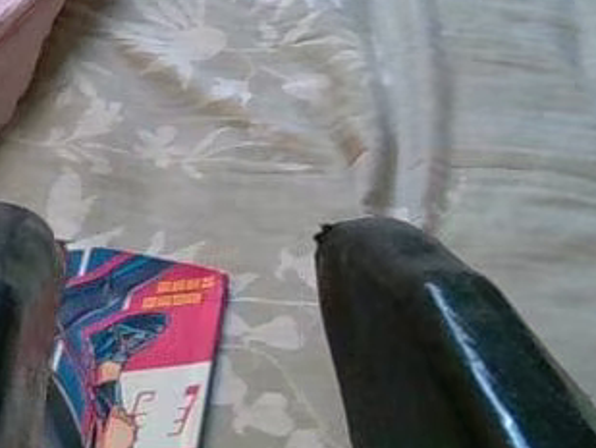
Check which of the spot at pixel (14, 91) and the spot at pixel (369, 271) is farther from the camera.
the spot at pixel (14, 91)

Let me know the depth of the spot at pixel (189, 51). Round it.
49 cm

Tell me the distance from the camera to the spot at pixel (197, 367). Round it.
36 cm

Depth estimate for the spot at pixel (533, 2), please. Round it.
57 cm

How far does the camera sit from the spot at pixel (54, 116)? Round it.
44 cm

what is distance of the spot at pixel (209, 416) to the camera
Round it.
35 cm

